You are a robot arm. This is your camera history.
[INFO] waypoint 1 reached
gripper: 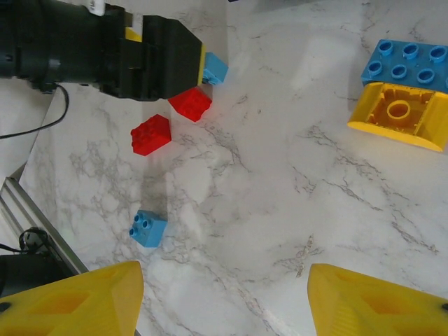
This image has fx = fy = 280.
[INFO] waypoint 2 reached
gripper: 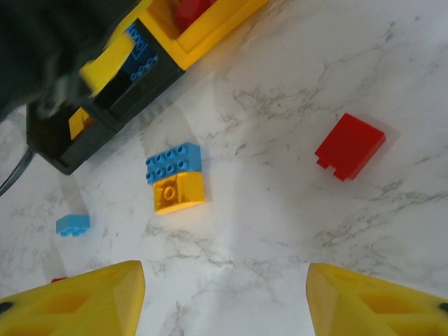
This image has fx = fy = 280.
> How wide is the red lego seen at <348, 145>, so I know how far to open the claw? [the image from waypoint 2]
3.3 centimetres
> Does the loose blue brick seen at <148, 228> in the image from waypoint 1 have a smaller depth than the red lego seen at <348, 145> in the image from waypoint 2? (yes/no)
no
